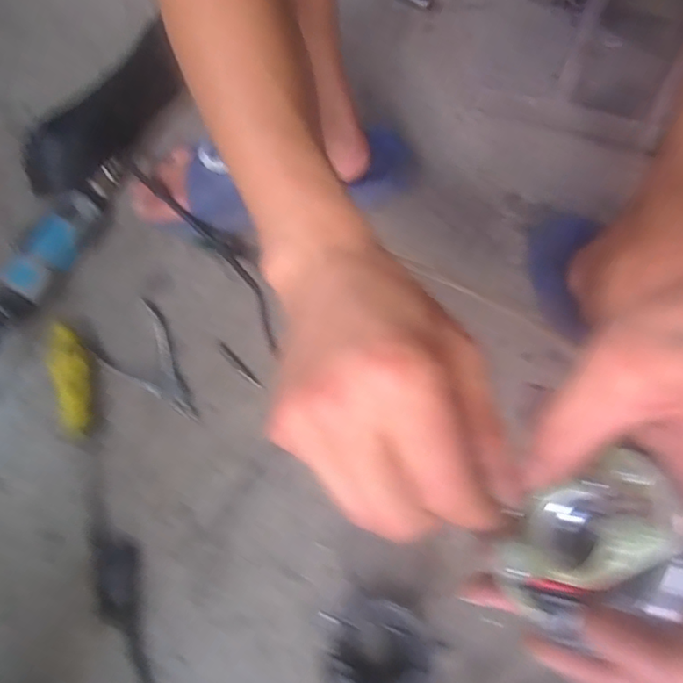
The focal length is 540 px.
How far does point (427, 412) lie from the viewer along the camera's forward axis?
184mm

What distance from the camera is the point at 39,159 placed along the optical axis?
0.568m

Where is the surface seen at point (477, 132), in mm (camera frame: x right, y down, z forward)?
(156, -241, 620)

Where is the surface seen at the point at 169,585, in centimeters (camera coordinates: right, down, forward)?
(-13.9, 19.7, 43.5)

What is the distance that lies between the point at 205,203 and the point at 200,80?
22.9 centimetres

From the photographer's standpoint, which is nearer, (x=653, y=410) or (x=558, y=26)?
(x=653, y=410)

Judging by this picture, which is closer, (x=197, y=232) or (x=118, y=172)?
(x=197, y=232)

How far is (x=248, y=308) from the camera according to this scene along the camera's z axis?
527 millimetres

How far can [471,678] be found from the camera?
1.256 feet

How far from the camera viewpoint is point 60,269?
55.3cm

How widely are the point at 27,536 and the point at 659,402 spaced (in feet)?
1.588

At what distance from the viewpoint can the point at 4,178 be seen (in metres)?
0.632

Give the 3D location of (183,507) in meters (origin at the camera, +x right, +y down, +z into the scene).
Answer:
(-0.135, 0.142, 0.460)

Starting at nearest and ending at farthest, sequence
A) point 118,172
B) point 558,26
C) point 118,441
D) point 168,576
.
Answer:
1. point 168,576
2. point 118,441
3. point 118,172
4. point 558,26

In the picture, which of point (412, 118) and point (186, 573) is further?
point (412, 118)

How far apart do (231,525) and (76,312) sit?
0.266 m

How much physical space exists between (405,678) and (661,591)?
0.243 metres

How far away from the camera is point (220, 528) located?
453mm

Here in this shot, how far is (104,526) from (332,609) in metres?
0.202

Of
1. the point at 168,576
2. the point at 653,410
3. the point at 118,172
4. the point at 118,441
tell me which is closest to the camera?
the point at 653,410

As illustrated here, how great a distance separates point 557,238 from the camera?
0.541 meters

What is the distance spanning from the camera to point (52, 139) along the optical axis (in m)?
0.571

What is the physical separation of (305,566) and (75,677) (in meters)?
0.189
